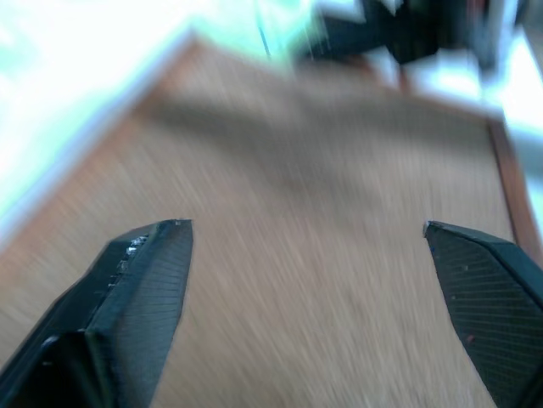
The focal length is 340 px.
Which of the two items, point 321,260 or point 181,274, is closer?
point 181,274

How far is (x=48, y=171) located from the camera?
0.682 ft

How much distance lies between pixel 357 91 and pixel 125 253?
289mm

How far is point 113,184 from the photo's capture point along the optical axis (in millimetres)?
199

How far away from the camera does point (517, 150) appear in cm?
29.4

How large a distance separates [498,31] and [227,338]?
0.210m

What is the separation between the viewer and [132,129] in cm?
22.9

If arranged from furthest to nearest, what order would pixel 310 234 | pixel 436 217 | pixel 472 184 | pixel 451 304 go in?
pixel 472 184, pixel 436 217, pixel 310 234, pixel 451 304

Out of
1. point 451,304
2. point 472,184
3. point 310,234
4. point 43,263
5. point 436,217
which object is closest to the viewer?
point 451,304

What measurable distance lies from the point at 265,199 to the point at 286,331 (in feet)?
0.271

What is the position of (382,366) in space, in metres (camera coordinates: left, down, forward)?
(-0.053, 0.077, 0.159)

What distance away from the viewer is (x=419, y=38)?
0.186 m

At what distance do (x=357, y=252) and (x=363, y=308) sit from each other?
0.112ft

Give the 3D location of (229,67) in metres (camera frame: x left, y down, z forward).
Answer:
(0.037, -0.123, 0.298)

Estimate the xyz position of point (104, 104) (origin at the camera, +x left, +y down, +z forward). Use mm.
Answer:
(128, -77, 255)

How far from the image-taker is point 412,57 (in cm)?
19.2

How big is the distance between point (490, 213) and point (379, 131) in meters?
0.103

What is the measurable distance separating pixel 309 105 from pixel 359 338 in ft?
0.625

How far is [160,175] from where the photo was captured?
0.210 meters

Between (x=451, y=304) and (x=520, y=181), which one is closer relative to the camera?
(x=451, y=304)

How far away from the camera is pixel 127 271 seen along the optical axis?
0.065m

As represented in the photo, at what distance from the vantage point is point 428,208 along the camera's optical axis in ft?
0.754
